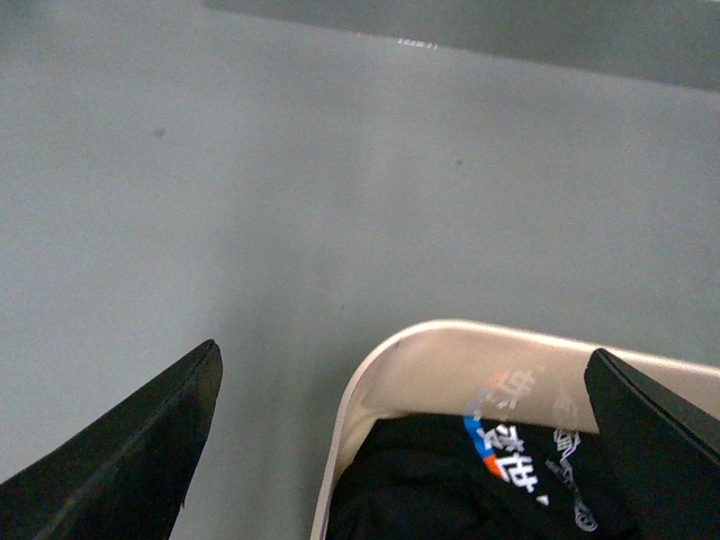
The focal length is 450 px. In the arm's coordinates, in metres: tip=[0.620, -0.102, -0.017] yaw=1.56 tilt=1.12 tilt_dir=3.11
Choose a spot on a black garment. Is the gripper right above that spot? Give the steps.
Black garment: pixel (419, 480)
Where the gripper would land: (348, 503)
Error right in the picture ≈ 0.052 m
Error up in the picture ≈ 0.019 m
Picture right, in the arm's axes = (cos(yaw), sin(yaw)) = (cos(1.56), sin(1.56)) = (0.011, 1.000)
Picture up, in the arm's axes = (-sin(yaw), cos(yaw)) = (-1.000, 0.011)
Move = error right × picture right + error up × picture up = 0.052 × (0.011, 1.000) + 0.019 × (-1.000, 0.011) = (-0.018, 0.052) m
New position = tip + move = (0.620, -0.102) + (-0.018, 0.052) = (0.602, -0.050) m
Length of the move = √((-0.018)² + 0.052²) = 0.055 m
Lined up (within 0.02 m)? 0.055 ≥ 0.02, so no
